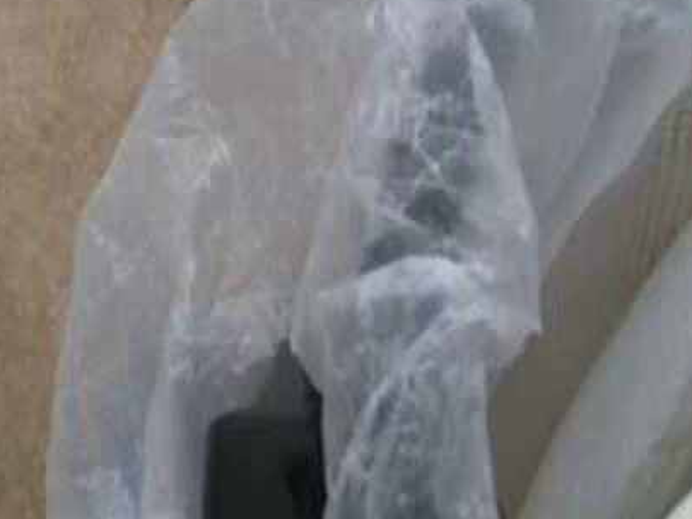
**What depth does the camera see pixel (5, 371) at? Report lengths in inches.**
approximately 16.4 inches

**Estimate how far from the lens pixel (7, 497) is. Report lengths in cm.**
approximately 38.3 centimetres

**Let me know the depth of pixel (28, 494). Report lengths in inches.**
approximately 15.3 inches

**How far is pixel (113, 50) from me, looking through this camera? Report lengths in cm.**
approximately 56.2 centimetres

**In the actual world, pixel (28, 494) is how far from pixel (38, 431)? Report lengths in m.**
approximately 0.028 metres

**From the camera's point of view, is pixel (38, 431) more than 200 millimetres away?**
yes

